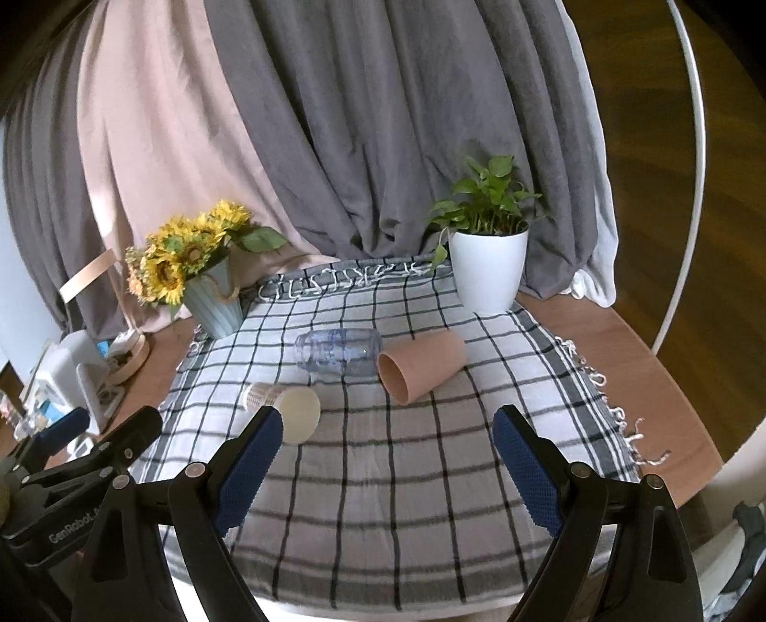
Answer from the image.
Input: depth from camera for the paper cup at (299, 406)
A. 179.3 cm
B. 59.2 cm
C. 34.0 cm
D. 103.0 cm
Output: C. 34.0 cm
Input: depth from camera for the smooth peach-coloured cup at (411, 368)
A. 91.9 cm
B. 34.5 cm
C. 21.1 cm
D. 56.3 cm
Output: B. 34.5 cm
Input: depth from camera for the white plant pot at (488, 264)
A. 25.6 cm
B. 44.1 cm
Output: B. 44.1 cm
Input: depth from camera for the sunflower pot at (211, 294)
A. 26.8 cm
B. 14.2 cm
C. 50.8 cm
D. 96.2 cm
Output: C. 50.8 cm
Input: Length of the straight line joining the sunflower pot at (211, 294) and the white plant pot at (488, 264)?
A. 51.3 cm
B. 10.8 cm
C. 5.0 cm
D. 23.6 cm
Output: A. 51.3 cm
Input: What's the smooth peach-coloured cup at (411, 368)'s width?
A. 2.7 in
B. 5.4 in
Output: A. 2.7 in
